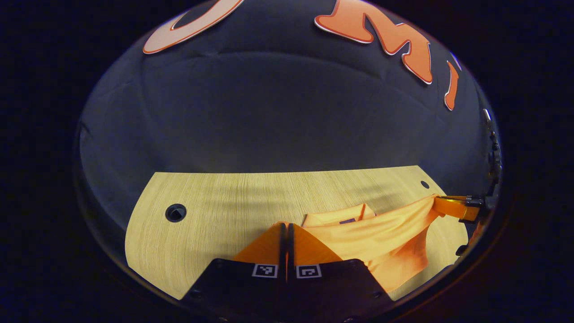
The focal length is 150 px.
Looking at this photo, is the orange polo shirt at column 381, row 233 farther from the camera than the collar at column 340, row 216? No.
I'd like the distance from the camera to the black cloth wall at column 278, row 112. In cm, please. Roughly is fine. ~26 centimetres.
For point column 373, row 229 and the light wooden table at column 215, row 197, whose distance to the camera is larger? The light wooden table at column 215, row 197.
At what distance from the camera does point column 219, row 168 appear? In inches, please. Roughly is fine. ~13 inches.
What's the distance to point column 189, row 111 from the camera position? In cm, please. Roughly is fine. ~21 centimetres.
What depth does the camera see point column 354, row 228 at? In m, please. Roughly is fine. ~0.21 metres.
